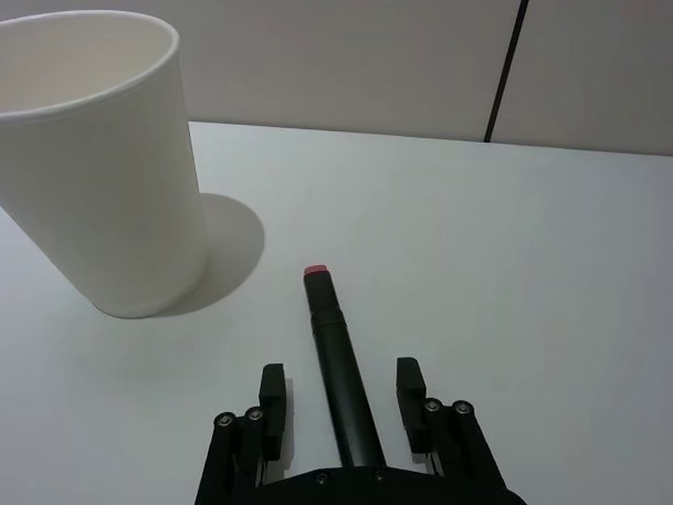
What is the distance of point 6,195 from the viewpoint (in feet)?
0.47

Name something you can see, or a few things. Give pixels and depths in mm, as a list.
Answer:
- white paper cup [92,161]: 139 mm

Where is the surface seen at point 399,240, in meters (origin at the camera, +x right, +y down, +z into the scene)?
(0.036, -0.007, 0.248)

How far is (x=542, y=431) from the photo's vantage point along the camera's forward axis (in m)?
0.18

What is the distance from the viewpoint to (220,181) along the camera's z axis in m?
0.29

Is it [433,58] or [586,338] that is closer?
[586,338]

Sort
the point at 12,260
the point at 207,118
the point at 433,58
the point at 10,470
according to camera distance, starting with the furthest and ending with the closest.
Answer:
the point at 207,118 → the point at 433,58 → the point at 12,260 → the point at 10,470

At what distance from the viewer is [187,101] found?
1.105ft

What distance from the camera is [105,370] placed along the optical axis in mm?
203

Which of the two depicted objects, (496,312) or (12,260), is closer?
(496,312)

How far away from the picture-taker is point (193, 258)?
8.30 inches

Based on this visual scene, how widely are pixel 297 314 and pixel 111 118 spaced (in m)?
0.12

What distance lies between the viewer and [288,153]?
1.015 ft

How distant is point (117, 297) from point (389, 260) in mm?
137

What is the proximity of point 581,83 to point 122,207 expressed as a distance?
11.00 inches

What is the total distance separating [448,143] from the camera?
0.31 m

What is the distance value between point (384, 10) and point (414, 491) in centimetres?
26.1

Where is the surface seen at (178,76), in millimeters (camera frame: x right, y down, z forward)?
(-58, -64, 156)
